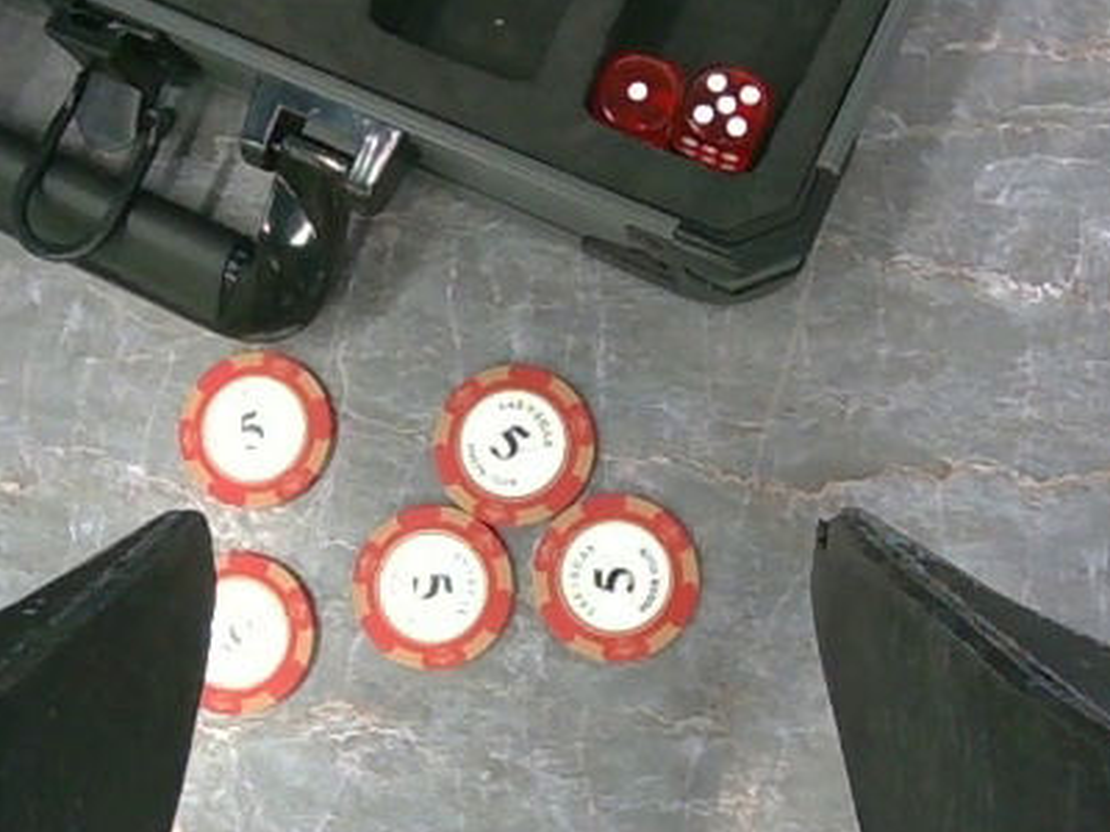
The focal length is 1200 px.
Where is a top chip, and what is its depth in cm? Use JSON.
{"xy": [256, 422], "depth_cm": 30.4}
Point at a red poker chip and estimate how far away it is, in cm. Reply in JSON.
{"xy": [614, 561], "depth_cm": 29.0}
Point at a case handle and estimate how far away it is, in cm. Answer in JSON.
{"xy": [248, 284], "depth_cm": 28.7}
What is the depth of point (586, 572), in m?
0.290
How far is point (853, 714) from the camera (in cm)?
13.2
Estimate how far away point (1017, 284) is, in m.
0.291
